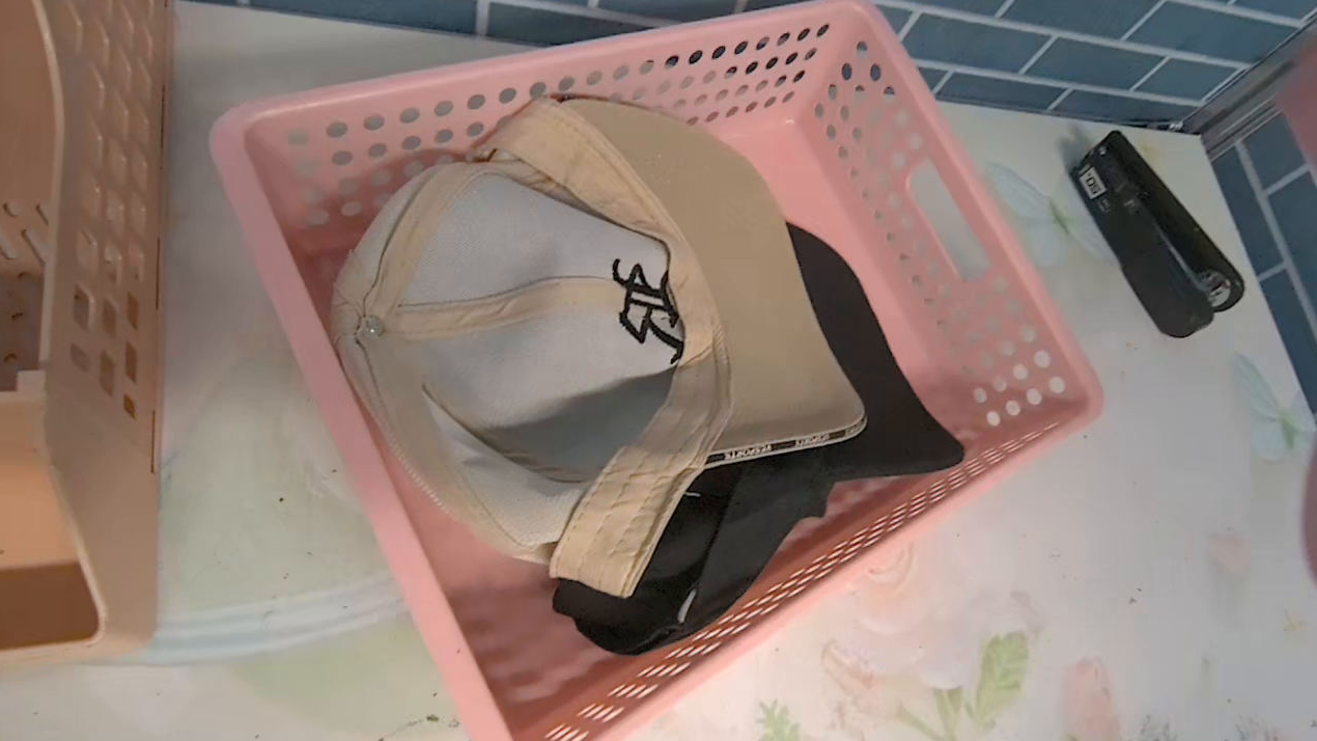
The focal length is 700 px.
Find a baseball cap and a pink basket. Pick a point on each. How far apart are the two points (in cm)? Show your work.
Baseball cap: pixel (578, 335), depth ≈ 29.2 cm
Pink basket: pixel (799, 81), depth ≈ 43.3 cm
Offset across the image ≈ 20.2 cm
Depth offset = 43.3 − 29.2 = 14.1 cm
Straight-line distance = √(offset across the image² + depth offset²) = √(20.2² + 14.1²) = 24.6 cm
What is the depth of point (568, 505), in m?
0.252
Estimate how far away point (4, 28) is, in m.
0.316
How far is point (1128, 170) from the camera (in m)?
0.516
